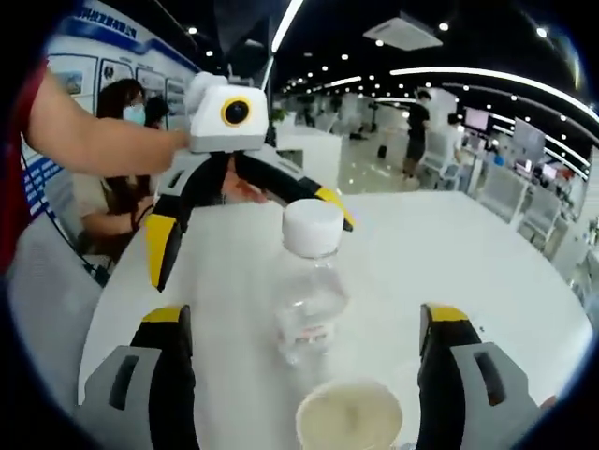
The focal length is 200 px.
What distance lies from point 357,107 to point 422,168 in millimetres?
2964

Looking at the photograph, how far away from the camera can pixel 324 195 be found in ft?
0.60

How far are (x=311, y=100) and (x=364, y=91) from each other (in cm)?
140.9

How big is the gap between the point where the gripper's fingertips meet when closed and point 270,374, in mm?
123

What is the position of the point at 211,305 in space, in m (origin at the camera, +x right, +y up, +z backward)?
(-0.128, -0.116, -0.235)

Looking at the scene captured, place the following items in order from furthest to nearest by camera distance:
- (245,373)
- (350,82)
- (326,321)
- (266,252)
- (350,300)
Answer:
(350,82), (266,252), (350,300), (245,373), (326,321)

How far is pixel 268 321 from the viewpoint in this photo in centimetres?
22.4

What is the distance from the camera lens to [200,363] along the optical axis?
0.16m

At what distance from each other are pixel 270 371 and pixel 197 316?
0.396ft

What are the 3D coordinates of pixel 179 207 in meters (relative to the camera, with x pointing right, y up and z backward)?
(-0.086, 0.009, -0.118)

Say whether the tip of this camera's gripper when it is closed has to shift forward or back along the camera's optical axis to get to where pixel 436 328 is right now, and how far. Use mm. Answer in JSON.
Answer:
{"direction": "back", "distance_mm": 60}

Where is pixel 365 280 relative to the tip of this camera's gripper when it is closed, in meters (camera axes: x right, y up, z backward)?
(0.084, -0.037, -0.160)

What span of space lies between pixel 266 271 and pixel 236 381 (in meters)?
0.18

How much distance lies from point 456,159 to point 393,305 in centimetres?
301.9

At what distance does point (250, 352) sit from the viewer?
18.4cm

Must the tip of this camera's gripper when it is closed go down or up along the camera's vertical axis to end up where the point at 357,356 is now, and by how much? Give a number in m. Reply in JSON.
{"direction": "down", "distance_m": 0.099}

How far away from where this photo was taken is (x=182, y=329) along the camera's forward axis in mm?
71

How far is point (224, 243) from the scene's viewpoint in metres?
0.36

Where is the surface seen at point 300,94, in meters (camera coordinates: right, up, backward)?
(-0.073, 3.196, -4.290)

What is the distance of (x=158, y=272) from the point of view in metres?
0.09

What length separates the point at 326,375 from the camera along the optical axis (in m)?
0.16

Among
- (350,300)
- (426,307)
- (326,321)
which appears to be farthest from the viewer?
(350,300)

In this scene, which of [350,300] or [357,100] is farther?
[357,100]

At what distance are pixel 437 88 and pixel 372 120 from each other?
1.97 m

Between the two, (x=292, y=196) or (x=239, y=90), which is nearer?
(x=239, y=90)

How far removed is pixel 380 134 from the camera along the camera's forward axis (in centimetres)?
435.4

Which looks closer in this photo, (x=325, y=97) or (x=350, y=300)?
(x=350, y=300)
